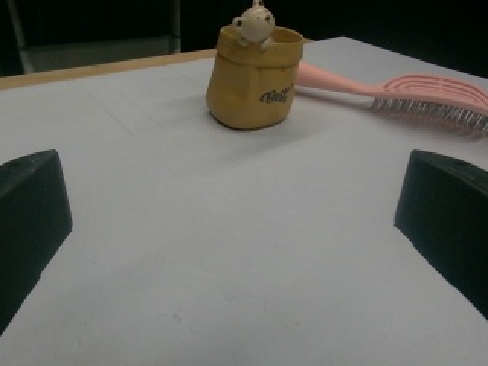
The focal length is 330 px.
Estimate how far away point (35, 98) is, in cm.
33.3
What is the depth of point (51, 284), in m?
0.162
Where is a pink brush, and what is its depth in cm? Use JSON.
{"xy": [429, 96], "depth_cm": 32.7}
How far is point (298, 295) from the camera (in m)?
0.168
